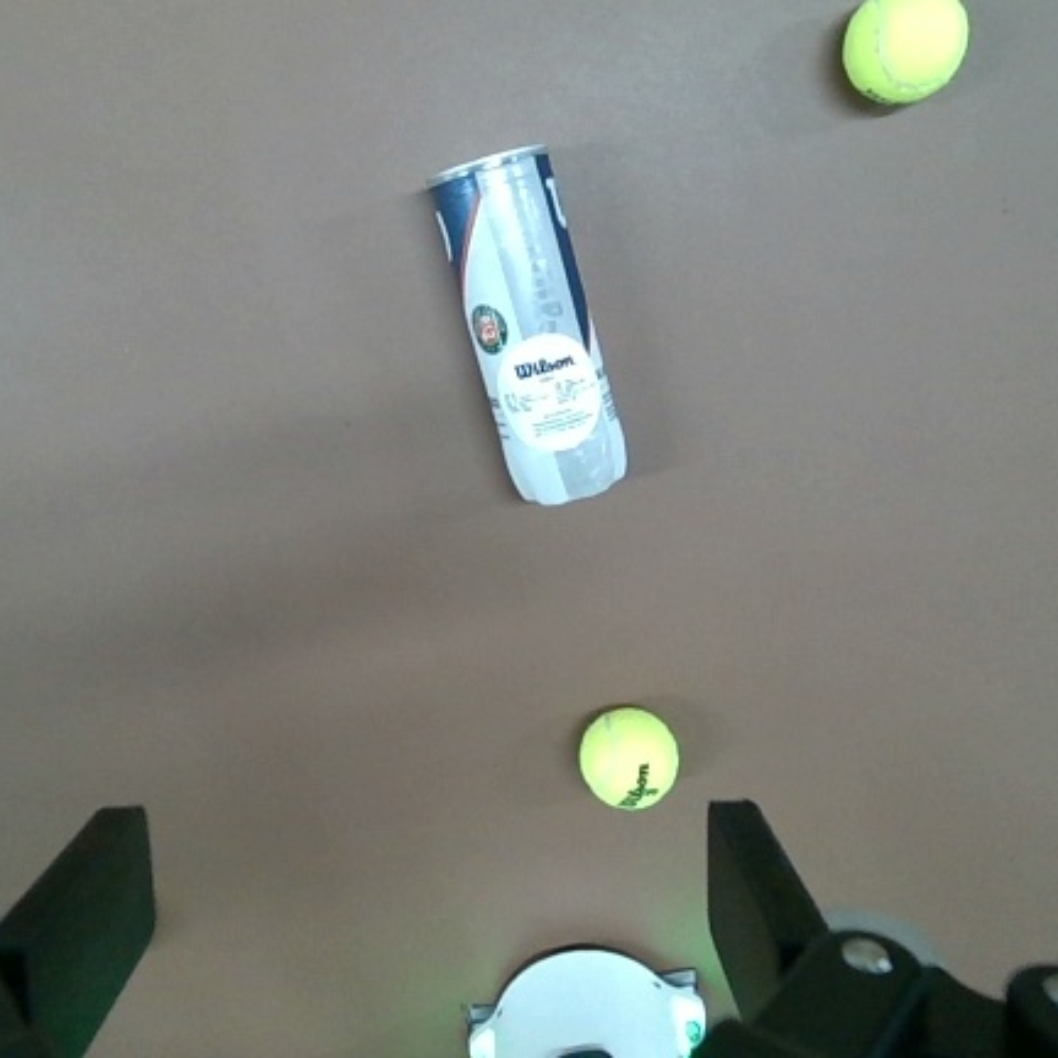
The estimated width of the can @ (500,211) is 71 mm.
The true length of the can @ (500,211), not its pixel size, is 206 mm.
